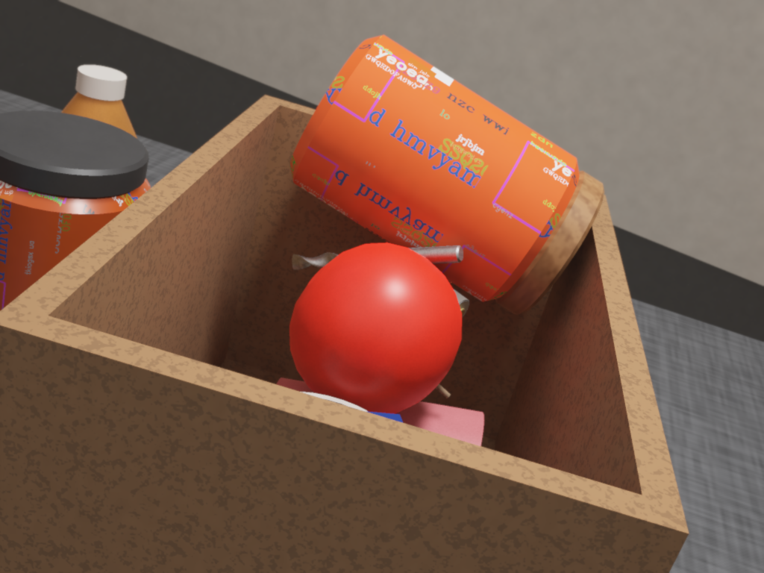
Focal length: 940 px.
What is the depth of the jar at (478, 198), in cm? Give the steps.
Actual size ≈ 13.8 cm
Edge pixels: (322, 98), (572, 258)
Size in pixels = sqrt((572 - 322)^2 + (258 - 98)^2) = 297 px
Depth = focal length * actual size / size in pixels = 940 * 13.8 / 297 = 43.7 cm
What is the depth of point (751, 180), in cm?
293.1
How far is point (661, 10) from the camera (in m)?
2.914
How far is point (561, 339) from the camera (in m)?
0.460
